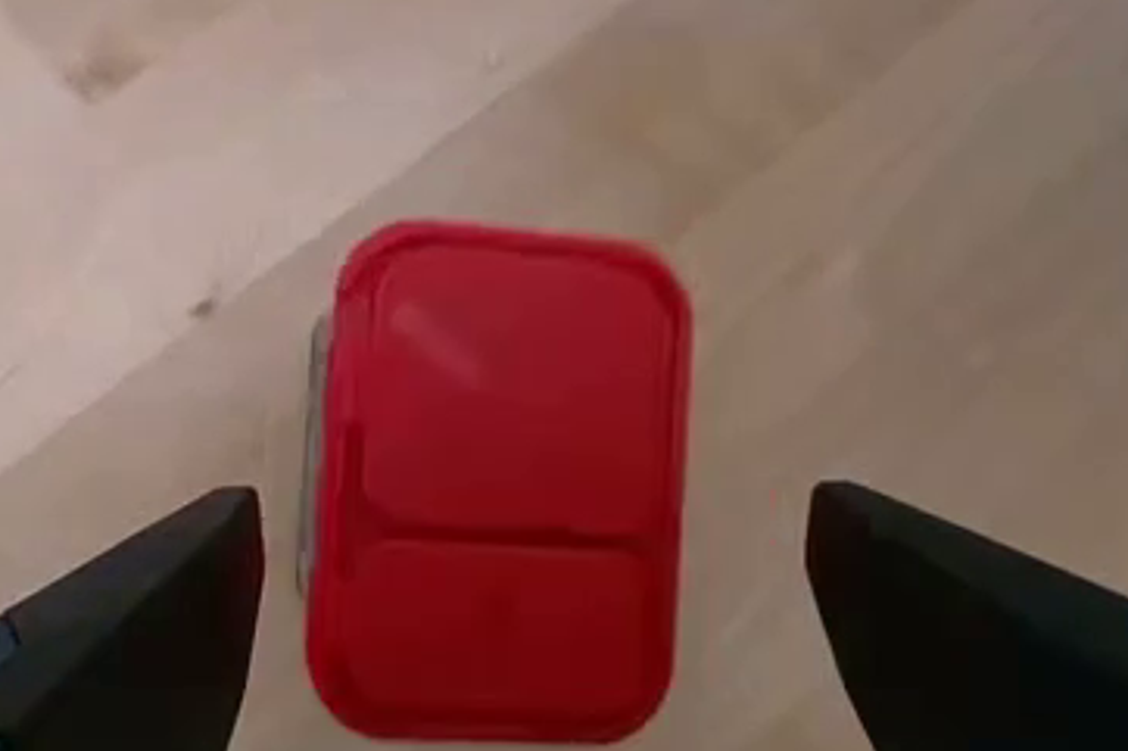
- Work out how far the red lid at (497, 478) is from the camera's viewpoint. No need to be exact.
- 5 in
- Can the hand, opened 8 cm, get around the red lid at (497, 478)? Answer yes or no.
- yes
